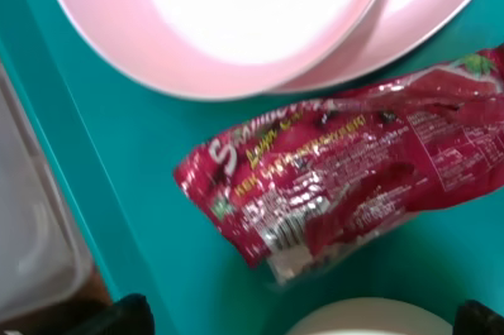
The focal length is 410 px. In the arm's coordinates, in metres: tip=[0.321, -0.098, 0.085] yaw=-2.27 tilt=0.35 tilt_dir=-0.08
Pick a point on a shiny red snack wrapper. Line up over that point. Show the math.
Shiny red snack wrapper: at (315, 176)
Going straight down, the gripper lands at: (339, 225)
Gap right in the picture ~ -0.009 m
Gap up in the picture ~ 0.020 m
Picture right, in the arm's axes = (cos(yaw), sin(yaw)) = (cos(-2.27), sin(-2.27)) = (-0.644, -0.765)
Picture up, in the arm's axes = (-sin(yaw), cos(yaw)) = (0.765, -0.644)
Move = gap right * picture right + gap up * picture up = -0.009 * (-0.644, -0.765) + 0.020 * (0.765, -0.644) = (0.021, -0.006) m
Target = tip + move = (0.321, -0.098) + (0.021, -0.006) = (0.342, -0.104) m
Length of the move = sqrt(0.021**2 + (-0.006)**2) = 0.022 m
Lined up already (within 0.02 m)? 0.022 >= 0.02, so no
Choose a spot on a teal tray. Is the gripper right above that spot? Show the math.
Teal tray: at (118, 132)
Going straight down, the gripper lands at: (339, 225)
Gap right in the picture ~ -0.108 m
Gap up in the picture ~ 0.033 m
Picture right, in the arm's axes = (cos(yaw), sin(yaw)) = (cos(-2.27), sin(-2.27)) = (-0.644, -0.765)
Picture up, in the arm's axes = (-sin(yaw), cos(yaw)) = (0.765, -0.644)
Move = gap right * picture right + gap up * picture up = -0.108 * (-0.644, -0.765) + 0.033 * (0.765, -0.644) = (0.095, 0.061) m
Target = tip + move = (0.321, -0.098) + (0.095, 0.061) = (0.416, -0.037) m
Length of the move = sqrt(0.095**2 + 0.061**2) = 0.113 m
Lined up (within 0.02 m)? 0.113 >= 0.02, so no
